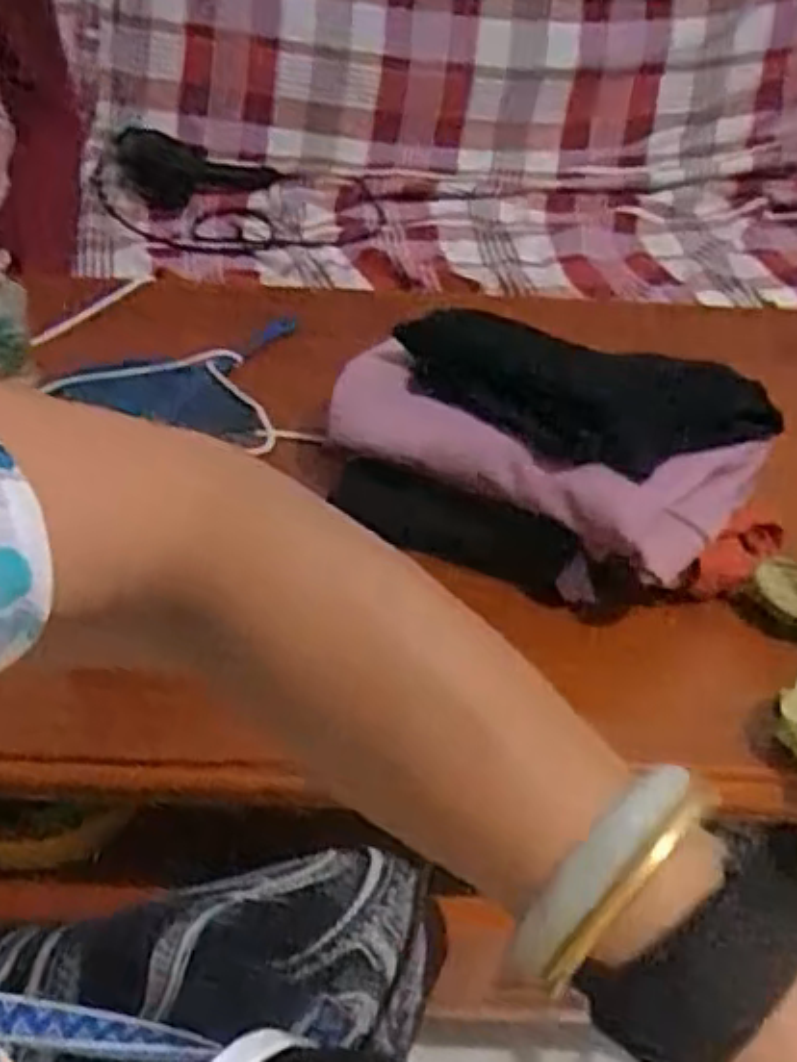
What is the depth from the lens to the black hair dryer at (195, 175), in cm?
141.8
